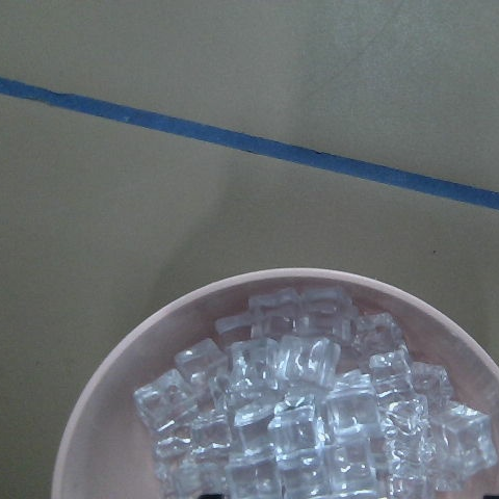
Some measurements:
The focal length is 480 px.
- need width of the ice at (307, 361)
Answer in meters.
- 0.028 m
